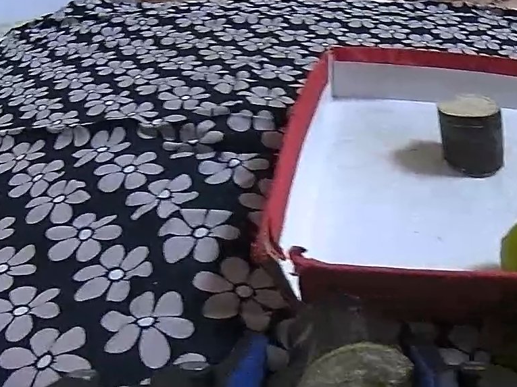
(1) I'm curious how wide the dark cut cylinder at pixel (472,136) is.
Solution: About 3.2 centimeters
